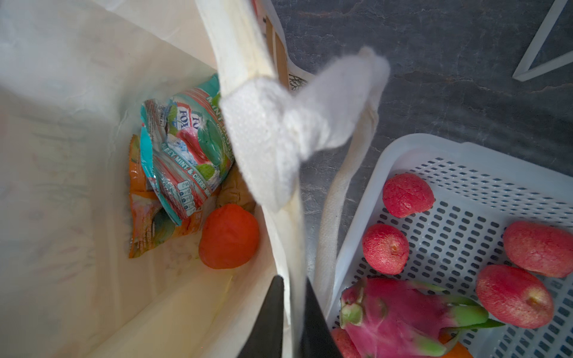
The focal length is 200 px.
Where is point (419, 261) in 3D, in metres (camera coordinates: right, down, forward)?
(0.183, 0.117, 0.283)

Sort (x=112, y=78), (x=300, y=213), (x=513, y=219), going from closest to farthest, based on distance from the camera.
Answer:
(x=300, y=213)
(x=112, y=78)
(x=513, y=219)

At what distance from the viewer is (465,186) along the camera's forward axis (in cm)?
23.1

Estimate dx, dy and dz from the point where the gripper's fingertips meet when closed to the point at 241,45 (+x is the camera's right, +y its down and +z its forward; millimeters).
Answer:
(-13, -84, -37)

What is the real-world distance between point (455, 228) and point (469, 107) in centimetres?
15.4

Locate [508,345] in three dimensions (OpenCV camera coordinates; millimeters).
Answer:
(268, 199, 245)

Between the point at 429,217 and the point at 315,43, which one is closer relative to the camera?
the point at 429,217

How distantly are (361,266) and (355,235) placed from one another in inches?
4.93

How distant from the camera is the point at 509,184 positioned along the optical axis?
0.187 metres

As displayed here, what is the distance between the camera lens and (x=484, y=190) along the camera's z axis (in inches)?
8.72

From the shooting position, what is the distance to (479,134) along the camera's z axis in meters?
0.268

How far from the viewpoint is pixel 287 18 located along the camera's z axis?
319 mm

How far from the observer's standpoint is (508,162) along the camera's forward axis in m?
0.175

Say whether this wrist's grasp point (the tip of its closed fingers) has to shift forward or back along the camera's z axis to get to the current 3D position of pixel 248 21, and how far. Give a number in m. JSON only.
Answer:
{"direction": "back", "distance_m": 0.038}

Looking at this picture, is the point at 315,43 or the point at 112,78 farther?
the point at 315,43

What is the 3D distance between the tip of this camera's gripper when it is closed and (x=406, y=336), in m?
0.199

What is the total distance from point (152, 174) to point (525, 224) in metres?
0.425

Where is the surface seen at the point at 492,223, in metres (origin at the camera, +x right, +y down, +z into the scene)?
(0.267, 0.062, 0.263)

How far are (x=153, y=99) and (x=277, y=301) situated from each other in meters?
0.252

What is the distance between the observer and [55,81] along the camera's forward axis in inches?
7.08

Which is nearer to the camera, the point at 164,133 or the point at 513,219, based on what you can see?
the point at 164,133

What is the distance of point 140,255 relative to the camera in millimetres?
243

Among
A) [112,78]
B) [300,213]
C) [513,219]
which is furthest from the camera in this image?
[513,219]

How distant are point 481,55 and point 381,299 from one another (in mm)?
320

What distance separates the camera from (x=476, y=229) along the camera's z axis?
0.875 feet

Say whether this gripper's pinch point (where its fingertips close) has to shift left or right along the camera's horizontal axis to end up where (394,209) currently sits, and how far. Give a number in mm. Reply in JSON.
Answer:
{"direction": "right", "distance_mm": 130}

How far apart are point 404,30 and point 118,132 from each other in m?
0.390
